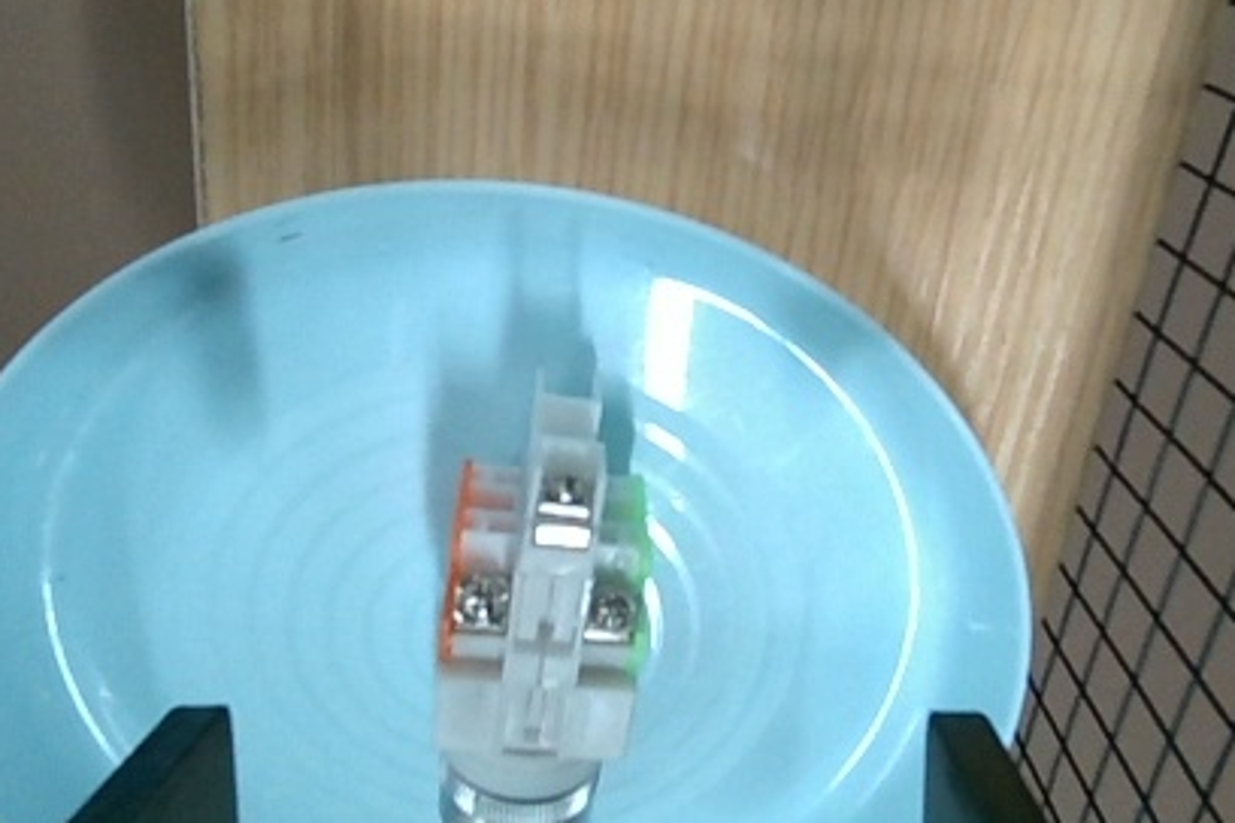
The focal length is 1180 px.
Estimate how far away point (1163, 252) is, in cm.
19.5
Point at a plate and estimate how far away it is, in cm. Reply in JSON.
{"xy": [131, 503], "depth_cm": 19.7}
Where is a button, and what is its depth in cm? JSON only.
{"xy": [543, 621], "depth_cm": 17.0}
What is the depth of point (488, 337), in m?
0.189
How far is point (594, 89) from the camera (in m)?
0.178
